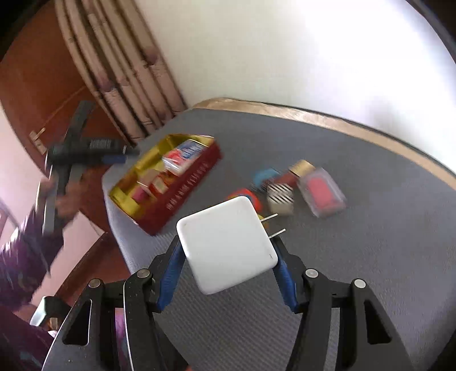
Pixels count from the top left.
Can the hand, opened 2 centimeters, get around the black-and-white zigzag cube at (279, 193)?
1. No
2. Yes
1.
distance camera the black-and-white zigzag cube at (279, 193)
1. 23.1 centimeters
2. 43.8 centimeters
1.
